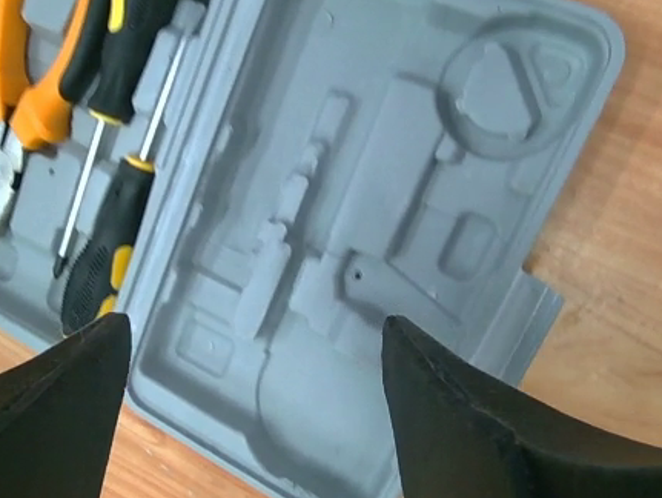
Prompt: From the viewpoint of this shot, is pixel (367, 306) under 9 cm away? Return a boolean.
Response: false

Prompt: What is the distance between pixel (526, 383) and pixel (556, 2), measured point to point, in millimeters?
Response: Estimated: 131 mm.

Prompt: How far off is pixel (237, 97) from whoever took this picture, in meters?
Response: About 0.223 m.

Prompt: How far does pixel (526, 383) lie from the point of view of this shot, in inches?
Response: The camera is 8.9 in from pixel (526, 383).

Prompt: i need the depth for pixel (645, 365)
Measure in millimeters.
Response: It's about 217 mm away.

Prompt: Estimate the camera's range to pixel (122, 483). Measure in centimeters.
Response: 27.7 cm from the camera.

